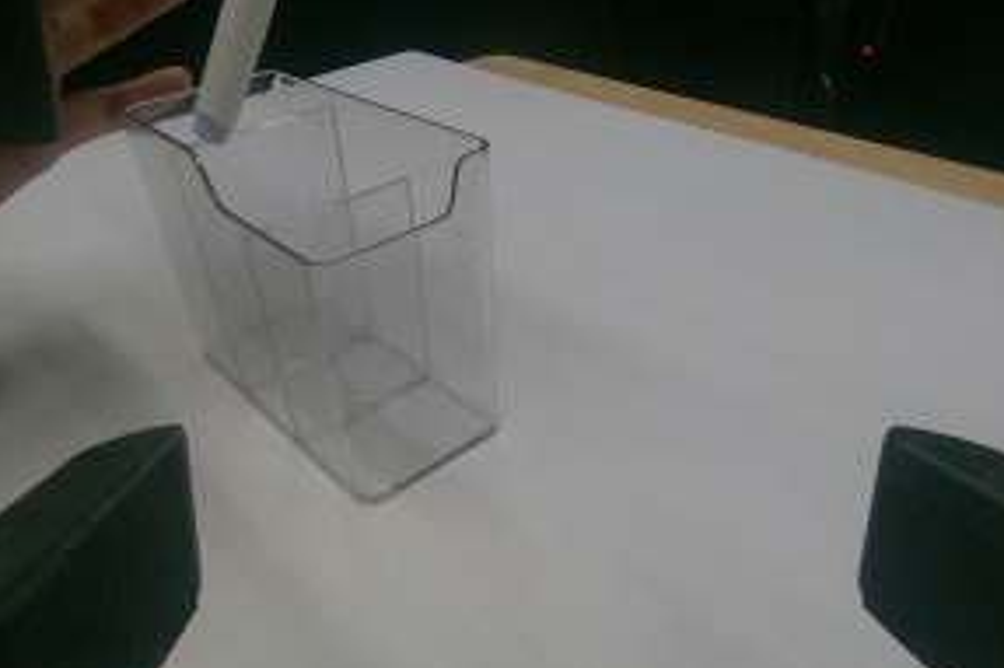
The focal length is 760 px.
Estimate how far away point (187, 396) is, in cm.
30.0
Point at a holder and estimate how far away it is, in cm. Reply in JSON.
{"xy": [316, 288], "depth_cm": 19.1}
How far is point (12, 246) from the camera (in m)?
0.422
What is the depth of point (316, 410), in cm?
23.2
